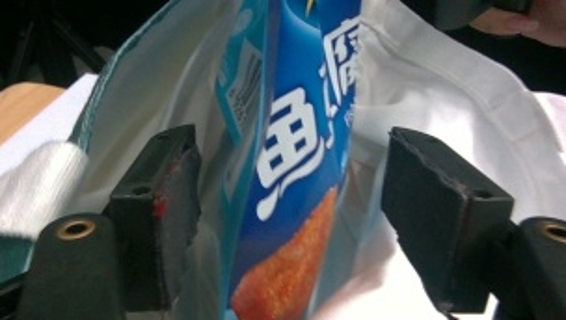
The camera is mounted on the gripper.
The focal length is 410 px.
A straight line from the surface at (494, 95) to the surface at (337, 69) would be 0.139 metres long.
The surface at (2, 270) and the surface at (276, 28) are 0.080 metres apart.
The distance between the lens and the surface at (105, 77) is 0.114 metres.
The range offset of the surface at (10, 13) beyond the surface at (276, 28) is 1.039 metres.
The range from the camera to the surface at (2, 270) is 0.076 metres.
